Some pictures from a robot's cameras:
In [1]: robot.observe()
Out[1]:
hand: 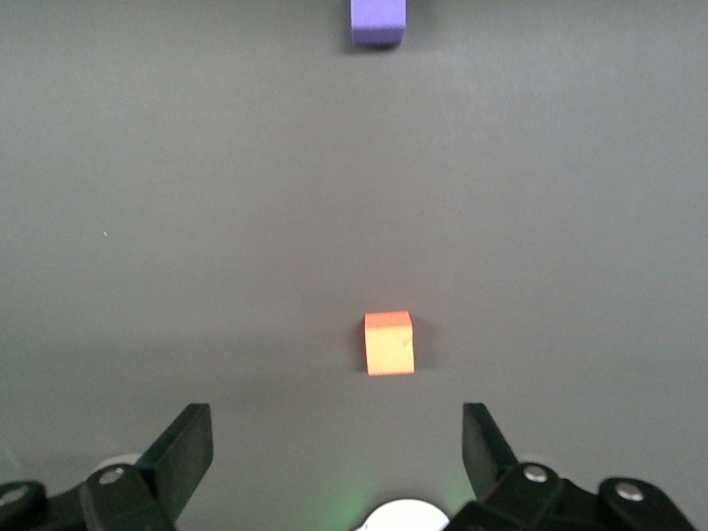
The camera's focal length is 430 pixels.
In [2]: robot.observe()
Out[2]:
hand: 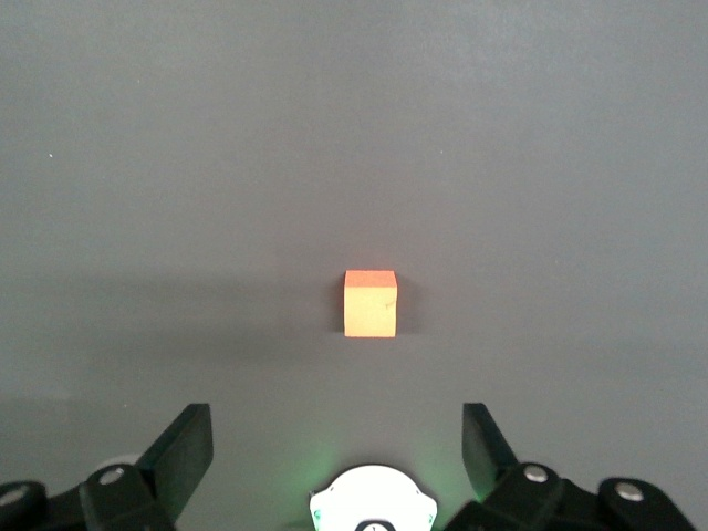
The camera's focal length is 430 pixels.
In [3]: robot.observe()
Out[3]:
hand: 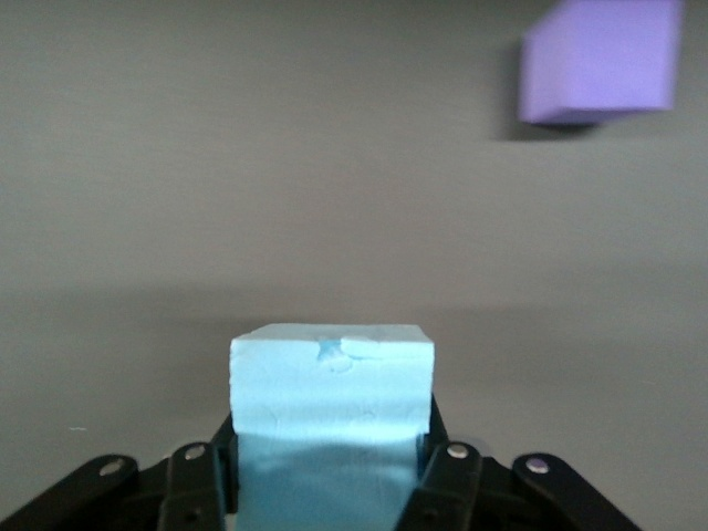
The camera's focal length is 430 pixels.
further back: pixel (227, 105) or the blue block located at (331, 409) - pixel (227, 105)
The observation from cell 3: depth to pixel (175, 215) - 315 mm
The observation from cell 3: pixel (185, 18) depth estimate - 293 mm
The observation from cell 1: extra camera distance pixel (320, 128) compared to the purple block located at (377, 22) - 74 mm
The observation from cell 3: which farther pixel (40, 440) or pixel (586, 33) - pixel (40, 440)
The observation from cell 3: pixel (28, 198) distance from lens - 311 mm
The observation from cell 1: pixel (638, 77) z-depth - 541 mm
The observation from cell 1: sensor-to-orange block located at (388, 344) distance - 555 mm
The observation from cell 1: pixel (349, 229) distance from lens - 586 mm
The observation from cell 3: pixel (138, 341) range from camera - 332 mm
